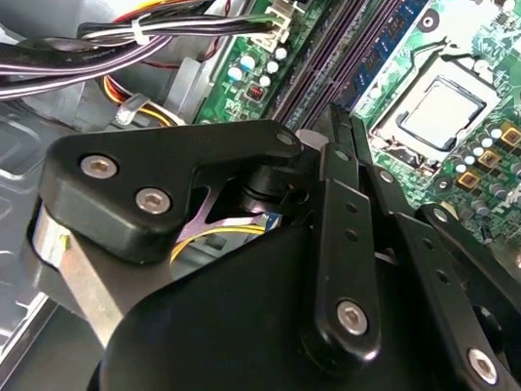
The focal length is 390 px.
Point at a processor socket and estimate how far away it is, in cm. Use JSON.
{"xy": [444, 100], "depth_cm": 21.5}
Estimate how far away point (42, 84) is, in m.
0.148
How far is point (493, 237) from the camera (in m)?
0.274
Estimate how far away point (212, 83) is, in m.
0.228
